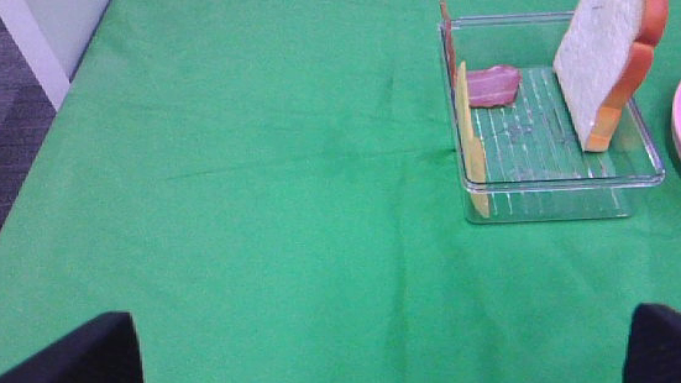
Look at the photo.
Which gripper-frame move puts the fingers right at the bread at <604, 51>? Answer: right 0.167 m, up 0.009 m, forward 0.349 m
